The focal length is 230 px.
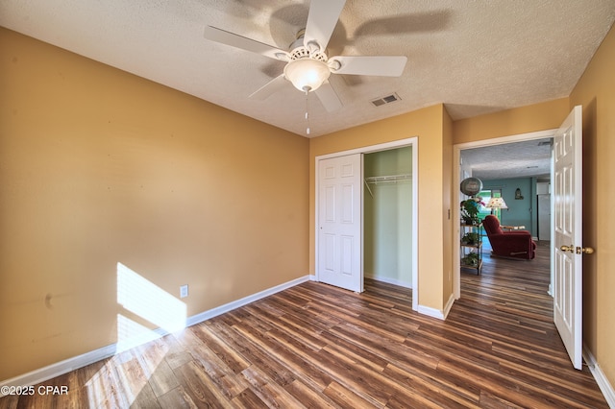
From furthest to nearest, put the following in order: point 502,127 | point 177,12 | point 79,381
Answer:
point 502,127 → point 79,381 → point 177,12

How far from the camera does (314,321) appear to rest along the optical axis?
8.50ft

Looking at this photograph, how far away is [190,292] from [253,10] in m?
2.59

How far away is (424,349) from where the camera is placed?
2.07 m

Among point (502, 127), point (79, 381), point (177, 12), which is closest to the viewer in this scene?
point (177, 12)

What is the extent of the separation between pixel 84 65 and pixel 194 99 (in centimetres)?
87

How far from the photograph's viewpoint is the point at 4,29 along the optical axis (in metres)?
1.57

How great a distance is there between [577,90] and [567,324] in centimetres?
215

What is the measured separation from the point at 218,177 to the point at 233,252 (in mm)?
960

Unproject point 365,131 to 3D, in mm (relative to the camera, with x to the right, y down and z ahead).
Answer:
(835, -1055, 3277)

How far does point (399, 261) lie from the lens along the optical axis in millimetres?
3742

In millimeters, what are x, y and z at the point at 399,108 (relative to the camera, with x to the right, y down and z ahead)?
(1102, -1159, 2740)

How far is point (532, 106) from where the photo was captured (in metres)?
2.59

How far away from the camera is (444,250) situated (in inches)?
106

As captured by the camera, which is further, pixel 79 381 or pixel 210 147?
pixel 210 147

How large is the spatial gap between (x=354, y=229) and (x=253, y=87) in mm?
2334

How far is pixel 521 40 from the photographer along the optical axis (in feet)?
5.27

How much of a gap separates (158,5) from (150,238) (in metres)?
1.85

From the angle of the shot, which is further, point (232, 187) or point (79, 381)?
point (232, 187)

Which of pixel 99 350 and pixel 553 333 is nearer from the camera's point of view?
pixel 99 350

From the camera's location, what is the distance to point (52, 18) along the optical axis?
58.7 inches

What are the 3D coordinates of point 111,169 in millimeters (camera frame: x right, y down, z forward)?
(-1705, -306, 1990)

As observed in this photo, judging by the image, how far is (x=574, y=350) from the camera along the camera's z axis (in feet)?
5.92
